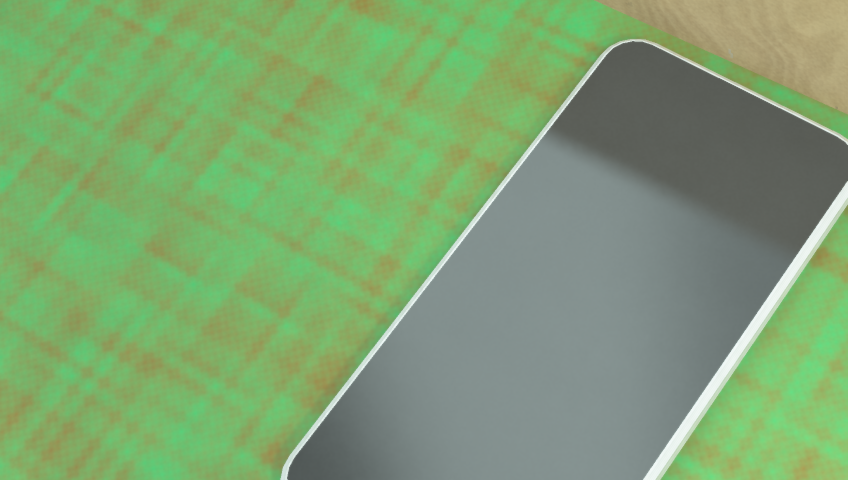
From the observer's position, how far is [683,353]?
1.304 feet

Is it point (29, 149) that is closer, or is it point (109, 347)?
point (109, 347)

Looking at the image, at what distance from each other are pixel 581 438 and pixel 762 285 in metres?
0.059

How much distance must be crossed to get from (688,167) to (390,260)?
0.264 ft

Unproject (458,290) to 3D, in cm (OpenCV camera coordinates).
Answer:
(0.9, 1.3, 41.3)

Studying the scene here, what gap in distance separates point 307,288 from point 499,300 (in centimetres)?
5.2

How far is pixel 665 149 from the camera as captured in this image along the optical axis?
42.5cm

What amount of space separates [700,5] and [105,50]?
169mm

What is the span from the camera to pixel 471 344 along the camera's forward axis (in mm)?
406

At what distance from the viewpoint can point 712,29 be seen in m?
0.438

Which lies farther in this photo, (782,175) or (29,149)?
(29,149)

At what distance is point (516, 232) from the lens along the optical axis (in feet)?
1.375

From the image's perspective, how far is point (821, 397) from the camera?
0.396 m

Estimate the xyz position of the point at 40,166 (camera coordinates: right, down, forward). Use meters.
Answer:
(-0.106, -0.020, 0.458)

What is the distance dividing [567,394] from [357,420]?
0.168 ft

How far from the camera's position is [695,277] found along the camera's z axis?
1.334 feet

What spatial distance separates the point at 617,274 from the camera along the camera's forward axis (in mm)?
410

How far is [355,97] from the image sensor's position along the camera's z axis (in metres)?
0.455

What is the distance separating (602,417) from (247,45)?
0.155 m

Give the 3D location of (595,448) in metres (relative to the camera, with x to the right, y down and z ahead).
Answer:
(0.040, 0.049, 0.389)
